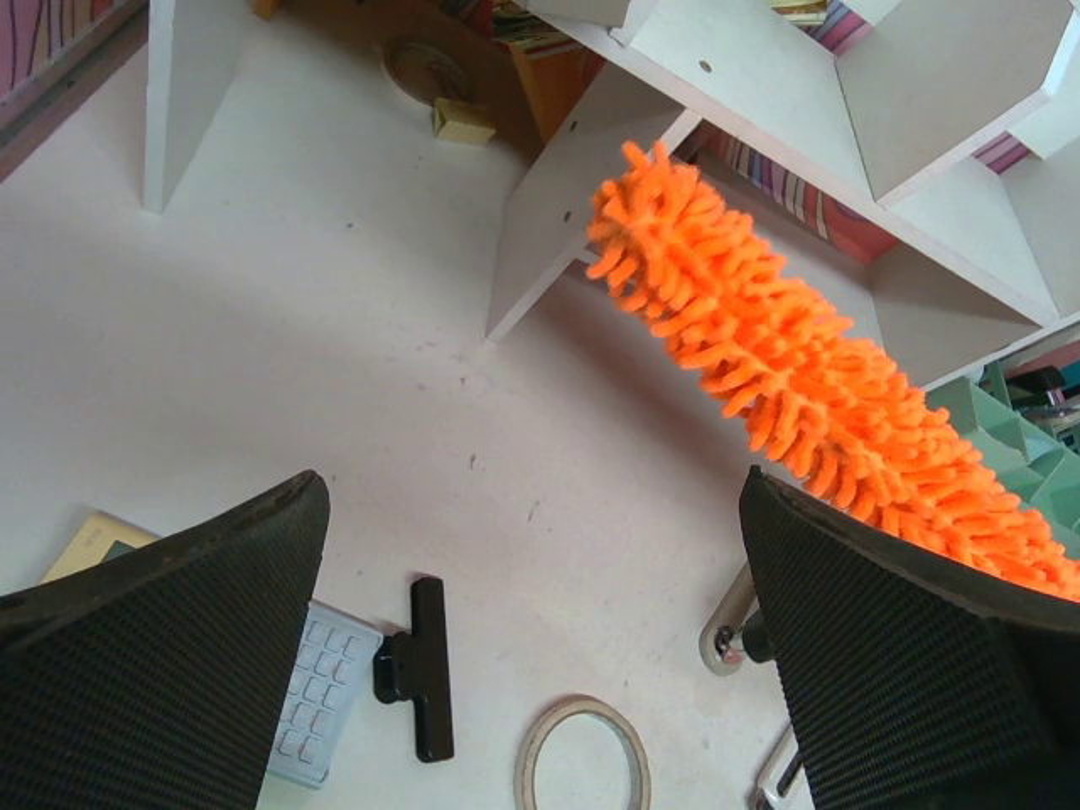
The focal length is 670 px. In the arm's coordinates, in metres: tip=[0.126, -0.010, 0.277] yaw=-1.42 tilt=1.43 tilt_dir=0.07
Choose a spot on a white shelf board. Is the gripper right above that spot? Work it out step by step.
White shelf board: pixel (954, 71)
Going straight down, the gripper lands at: (290, 662)
Error right in the image ≈ 0.241 m
Error up in the image ≈ 0.279 m
Image right, in the arm's axes = (cos(yaw), sin(yaw)) = (cos(-1.42), sin(-1.42)) = (0.150, -0.989)
Image up, in the arm's axes = (-sin(yaw), cos(yaw)) = (0.989, 0.150)
Move = error right * image right + error up * image up = 0.241 * (0.150, -0.989) + 0.279 * (0.989, 0.150) = (0.312, -0.196) m
Goal = tip + move = (0.126, -0.010) + (0.312, -0.196) = (0.438, -0.206) m
Length of the move = sqrt(0.312^2 + (-0.196)^2) = 0.368 m
Lined up (within 0.02 m)? 0.368 >= 0.02, so no
